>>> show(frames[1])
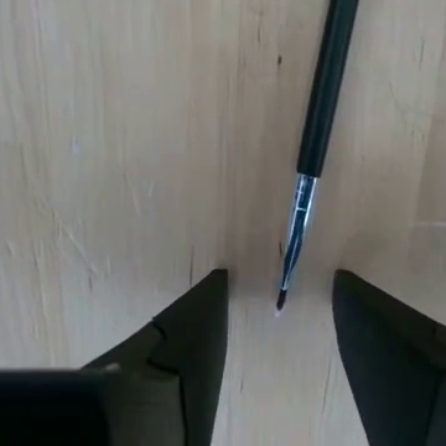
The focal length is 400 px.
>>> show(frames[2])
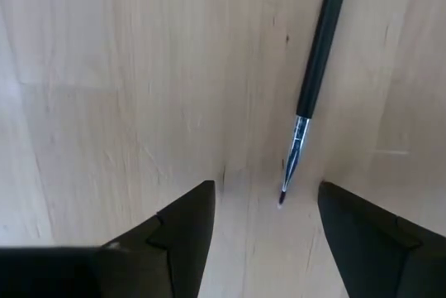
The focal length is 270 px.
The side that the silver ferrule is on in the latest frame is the right.
